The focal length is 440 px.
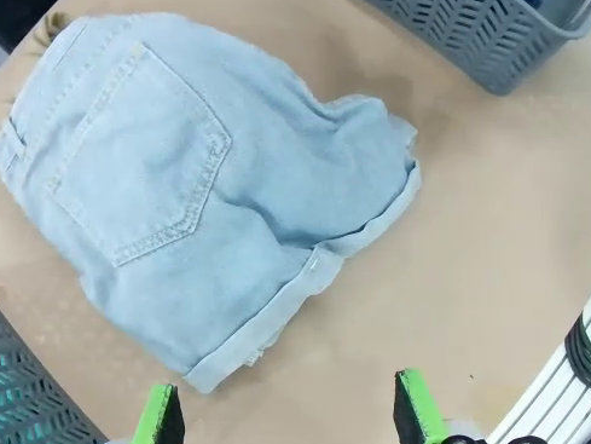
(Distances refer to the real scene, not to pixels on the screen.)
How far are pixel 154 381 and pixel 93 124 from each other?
207 mm

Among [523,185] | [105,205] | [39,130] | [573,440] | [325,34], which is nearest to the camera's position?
[105,205]

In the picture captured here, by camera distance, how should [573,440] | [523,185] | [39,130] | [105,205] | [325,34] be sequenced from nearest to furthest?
[105,205] → [39,130] → [523,185] → [325,34] → [573,440]

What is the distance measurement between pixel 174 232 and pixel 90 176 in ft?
0.261

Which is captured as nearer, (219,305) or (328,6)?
(219,305)

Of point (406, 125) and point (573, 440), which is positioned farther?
point (573, 440)

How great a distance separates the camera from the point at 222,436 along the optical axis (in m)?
0.317

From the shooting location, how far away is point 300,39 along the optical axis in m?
0.361

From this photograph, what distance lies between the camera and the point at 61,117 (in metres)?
0.292

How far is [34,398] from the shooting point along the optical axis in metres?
0.281

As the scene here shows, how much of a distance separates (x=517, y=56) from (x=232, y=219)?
0.236m

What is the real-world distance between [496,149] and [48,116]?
0.364 metres

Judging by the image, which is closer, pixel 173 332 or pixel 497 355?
pixel 173 332

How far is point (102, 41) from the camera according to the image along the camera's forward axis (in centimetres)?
29.3

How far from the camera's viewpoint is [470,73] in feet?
1.133

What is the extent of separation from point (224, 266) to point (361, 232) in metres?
0.099

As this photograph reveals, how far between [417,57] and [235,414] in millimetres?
335

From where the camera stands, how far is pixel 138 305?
0.280m

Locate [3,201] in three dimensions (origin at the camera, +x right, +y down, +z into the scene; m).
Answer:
(-0.280, -0.024, 0.355)

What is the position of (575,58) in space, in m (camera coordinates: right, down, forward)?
(0.278, -0.165, 0.350)

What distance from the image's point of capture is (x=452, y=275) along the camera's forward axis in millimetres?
328

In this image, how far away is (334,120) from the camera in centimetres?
29.7

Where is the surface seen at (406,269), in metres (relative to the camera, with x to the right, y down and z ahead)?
(0.086, 0.036, 0.330)
